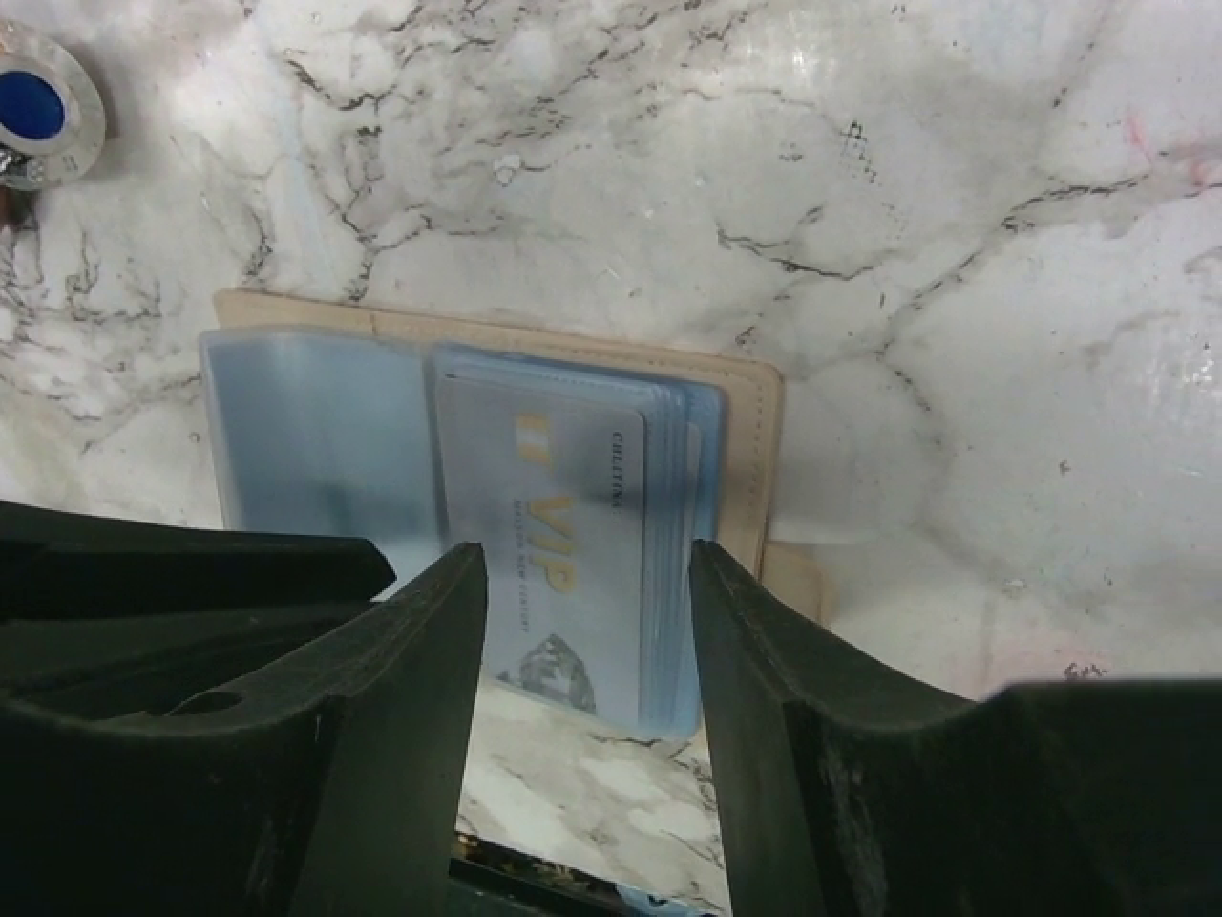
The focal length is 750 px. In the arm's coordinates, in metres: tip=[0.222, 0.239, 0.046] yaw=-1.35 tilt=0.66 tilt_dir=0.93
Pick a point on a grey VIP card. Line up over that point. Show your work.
Grey VIP card: at (545, 469)
Where the gripper would land: (634, 515)
Error right in the image ~ -0.023 m
Error up in the image ~ 0.008 m
Image right, in the arm's axes = (cos(yaw), sin(yaw)) = (cos(-1.35), sin(-1.35)) = (0.219, -0.976)
Image up, in the arm's axes = (-sin(yaw), cos(yaw)) = (0.976, 0.219)
Move = error right * image right + error up * image up = -0.023 * (0.219, -0.976) + 0.008 * (0.976, 0.219) = (0.003, 0.024) m
Goal = tip + move = (0.222, 0.239) + (0.003, 0.024) = (0.225, 0.263) m
Distance to move = sqrt(0.003**2 + 0.024**2) = 0.024 m
Lined up before the move (within 0.02 m)? 0.024 >= 0.02, so no
